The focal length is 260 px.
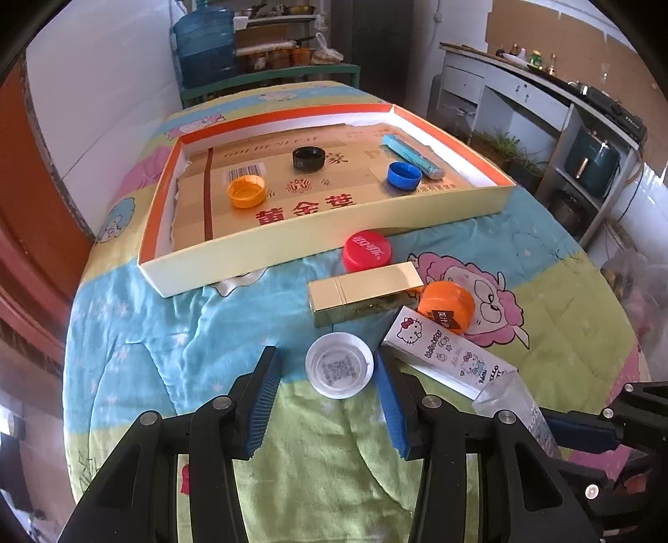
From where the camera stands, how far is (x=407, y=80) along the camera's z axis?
69.34 inches

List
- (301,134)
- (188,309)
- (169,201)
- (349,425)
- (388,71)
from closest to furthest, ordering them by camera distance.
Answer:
(349,425)
(188,309)
(169,201)
(301,134)
(388,71)

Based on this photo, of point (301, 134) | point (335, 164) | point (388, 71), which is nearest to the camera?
point (335, 164)

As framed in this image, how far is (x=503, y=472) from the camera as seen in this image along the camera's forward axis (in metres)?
0.042

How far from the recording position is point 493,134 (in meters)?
1.069

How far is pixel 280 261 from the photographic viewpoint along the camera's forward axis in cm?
15.7

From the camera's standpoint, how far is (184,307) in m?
0.140

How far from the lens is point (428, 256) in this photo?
0.540ft

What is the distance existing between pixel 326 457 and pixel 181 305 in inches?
4.68

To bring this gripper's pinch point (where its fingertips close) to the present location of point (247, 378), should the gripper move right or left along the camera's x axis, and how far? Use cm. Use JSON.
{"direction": "left", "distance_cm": 3.2}

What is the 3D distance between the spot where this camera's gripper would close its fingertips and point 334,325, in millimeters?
16

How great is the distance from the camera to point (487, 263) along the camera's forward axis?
16.3 cm

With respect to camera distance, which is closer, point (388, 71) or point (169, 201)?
point (169, 201)

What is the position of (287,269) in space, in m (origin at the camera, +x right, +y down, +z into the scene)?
(-0.025, -0.010, 0.156)

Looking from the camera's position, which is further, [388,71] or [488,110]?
[388,71]

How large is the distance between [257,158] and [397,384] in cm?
24.4

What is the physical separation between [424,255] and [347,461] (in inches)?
5.23

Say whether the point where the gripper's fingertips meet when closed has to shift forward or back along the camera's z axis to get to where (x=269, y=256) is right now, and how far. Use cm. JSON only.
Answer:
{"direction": "forward", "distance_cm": 2.0}

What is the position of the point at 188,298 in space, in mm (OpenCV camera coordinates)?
(-87, 7, 144)

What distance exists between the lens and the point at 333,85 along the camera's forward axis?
0.541 metres

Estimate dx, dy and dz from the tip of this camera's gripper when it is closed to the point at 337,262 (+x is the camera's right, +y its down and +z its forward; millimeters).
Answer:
(5, -49, 29)

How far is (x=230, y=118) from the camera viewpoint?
364mm

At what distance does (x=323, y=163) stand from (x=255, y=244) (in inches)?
4.96

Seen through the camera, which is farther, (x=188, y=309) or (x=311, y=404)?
(x=188, y=309)

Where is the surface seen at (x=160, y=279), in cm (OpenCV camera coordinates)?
(-9.9, -0.4, 12.9)

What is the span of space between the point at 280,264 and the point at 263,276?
0.013 m

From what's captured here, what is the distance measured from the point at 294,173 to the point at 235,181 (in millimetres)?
55
